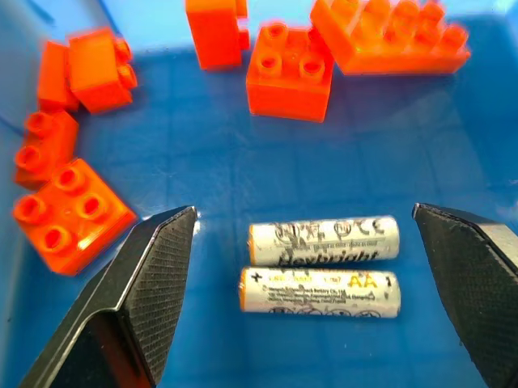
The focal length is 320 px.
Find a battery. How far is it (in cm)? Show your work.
Location: (306, 291)
Edge pixels: (239, 289), (399, 295)
Size in pixels = √((399 − 239)² + (295 − 289)²) = 160 px
Real size ≈ 5.1 cm
Distance from the camera = focal length × real size ÷ size in pixels = 320 × 5.1 ÷ 160 = 10.2 cm
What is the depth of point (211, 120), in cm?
13.5
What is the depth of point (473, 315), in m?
0.07
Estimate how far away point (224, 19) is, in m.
0.12
